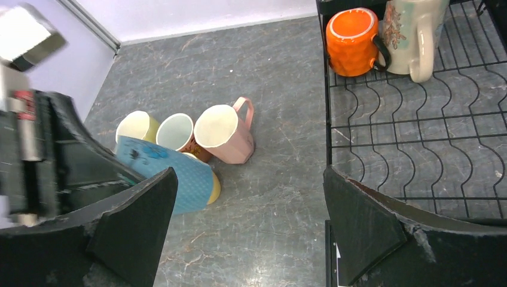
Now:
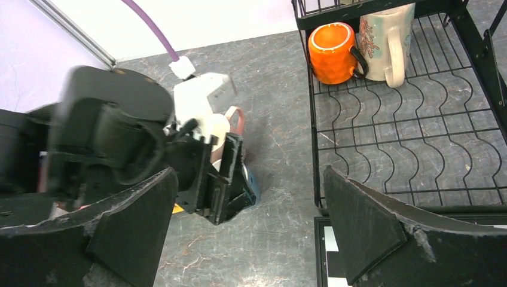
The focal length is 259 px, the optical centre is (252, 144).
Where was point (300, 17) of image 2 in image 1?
[322, 0]
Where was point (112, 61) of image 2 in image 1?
[117, 44]
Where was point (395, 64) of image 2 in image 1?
[423, 56]
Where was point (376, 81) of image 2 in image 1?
[398, 75]
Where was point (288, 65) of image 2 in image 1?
[301, 54]
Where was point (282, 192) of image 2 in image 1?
[291, 190]
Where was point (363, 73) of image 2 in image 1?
[384, 65]
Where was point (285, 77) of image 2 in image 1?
[298, 67]
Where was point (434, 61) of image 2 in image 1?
[466, 54]
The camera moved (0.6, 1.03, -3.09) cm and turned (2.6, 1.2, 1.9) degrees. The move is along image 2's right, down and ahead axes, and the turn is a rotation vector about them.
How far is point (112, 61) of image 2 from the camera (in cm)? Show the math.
Same point in image 1: (117, 44)
Lens distortion: small
Without the rotation = (117, 44) rotated by (-2.6, -1.2, -1.9) degrees = (109, 61)
Parallax in x = 109 − 112 = -3 px, too small to triangulate
Depth by eye ≈ 94.2 cm
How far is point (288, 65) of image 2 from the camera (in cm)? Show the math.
Same point in image 1: (301, 54)
Lens distortion: small
Without the rotation = (301, 54) rotated by (-2.6, -1.2, -1.9) degrees = (292, 66)
Parallax in x = 292 − 288 = 4 px, too small to triangulate
Depth by eye ≈ 62.4 cm
